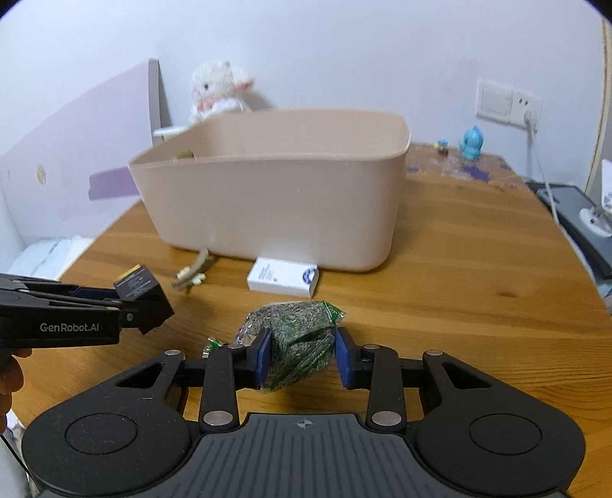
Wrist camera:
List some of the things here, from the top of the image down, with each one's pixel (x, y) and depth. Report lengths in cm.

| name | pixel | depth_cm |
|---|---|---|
| white plush toy | [216, 87] | 49.9 |
| white light switch | [494, 99] | 45.2 |
| white wall socket | [500, 103] | 45.2 |
| blue toy figurine | [472, 143] | 48.0 |
| beige plastic bin | [323, 188] | 20.5 |
| small white box | [275, 276] | 25.8 |

